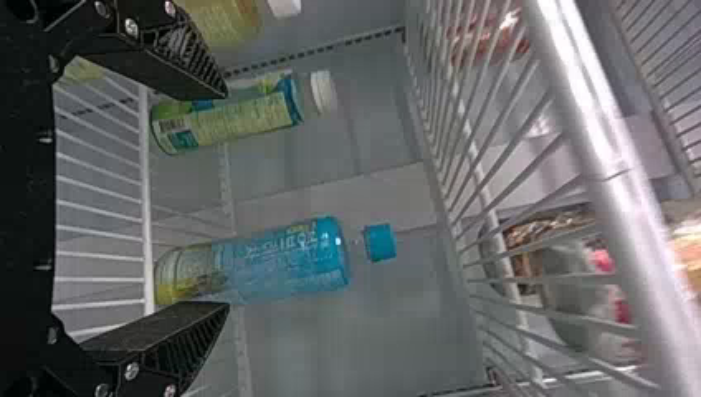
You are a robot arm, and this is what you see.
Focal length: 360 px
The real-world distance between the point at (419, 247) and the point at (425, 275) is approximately four centimetres.
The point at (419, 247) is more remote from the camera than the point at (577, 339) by thirty centimetres.
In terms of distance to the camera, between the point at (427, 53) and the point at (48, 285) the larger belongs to the point at (427, 53).
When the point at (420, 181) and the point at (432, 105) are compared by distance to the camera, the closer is the point at (432, 105).
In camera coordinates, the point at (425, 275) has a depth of forty-six centimetres.
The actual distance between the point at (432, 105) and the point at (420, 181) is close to eleven centimetres.
